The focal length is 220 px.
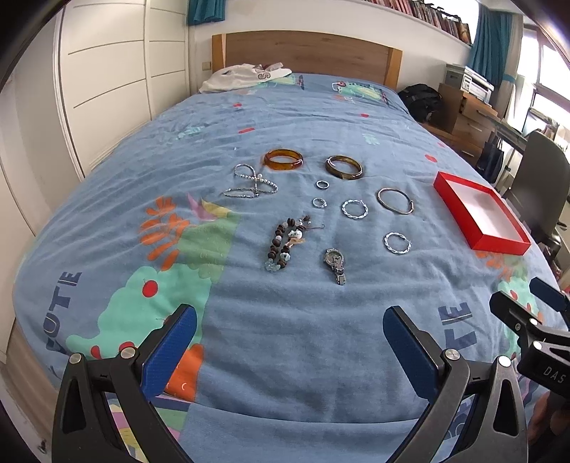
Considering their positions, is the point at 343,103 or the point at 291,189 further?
the point at 343,103

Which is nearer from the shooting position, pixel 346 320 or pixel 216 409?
pixel 216 409

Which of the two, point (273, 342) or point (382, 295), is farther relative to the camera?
point (382, 295)

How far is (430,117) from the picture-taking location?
1.479 metres

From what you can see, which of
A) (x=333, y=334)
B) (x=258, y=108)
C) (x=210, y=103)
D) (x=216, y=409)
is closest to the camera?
(x=216, y=409)

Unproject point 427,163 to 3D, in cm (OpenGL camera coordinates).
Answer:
(38.8, 22.3, -49.9)

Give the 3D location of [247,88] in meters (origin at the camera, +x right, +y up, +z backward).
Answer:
(-0.252, 0.933, -1.071)

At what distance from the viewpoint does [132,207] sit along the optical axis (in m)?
0.308

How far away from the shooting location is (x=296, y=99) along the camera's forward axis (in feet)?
2.868

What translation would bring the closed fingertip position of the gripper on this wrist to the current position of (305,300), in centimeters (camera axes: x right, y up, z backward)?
(1.6, -2.5, -9.1)

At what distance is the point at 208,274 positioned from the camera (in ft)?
0.774

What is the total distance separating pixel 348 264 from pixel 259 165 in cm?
25.0

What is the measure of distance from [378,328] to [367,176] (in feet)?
0.959

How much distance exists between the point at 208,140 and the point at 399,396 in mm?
599

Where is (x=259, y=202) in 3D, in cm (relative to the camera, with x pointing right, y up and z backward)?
(-4.4, 5.9, -32.1)

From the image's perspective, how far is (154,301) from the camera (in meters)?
0.212

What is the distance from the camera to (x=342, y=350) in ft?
0.606

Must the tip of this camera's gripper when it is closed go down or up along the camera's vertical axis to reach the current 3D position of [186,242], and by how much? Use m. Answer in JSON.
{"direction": "up", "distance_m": 0.035}

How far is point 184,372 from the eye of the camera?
0.529 feet

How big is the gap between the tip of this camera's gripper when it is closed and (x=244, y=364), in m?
0.096

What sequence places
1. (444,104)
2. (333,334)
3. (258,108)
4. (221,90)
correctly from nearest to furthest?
(333,334) → (258,108) → (221,90) → (444,104)

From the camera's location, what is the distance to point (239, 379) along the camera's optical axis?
0.541ft

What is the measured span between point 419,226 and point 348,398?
10.48 inches

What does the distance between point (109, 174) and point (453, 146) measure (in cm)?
217.0

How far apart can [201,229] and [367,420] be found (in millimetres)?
294

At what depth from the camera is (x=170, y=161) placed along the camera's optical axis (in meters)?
0.403

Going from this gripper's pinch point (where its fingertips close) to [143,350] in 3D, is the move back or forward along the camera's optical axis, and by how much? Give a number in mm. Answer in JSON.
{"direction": "back", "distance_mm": 67}
